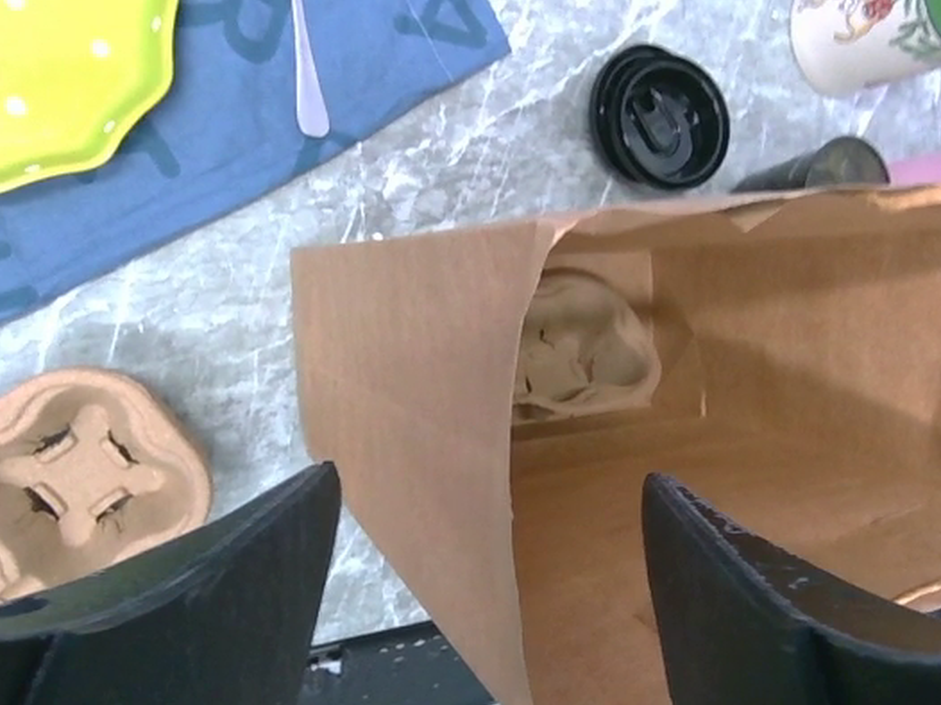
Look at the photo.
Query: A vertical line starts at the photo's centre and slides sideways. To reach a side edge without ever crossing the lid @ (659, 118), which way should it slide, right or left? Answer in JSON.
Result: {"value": "left"}
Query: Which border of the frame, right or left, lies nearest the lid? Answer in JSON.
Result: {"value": "right"}
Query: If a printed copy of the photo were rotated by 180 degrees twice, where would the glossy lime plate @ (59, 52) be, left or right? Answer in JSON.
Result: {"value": "left"}
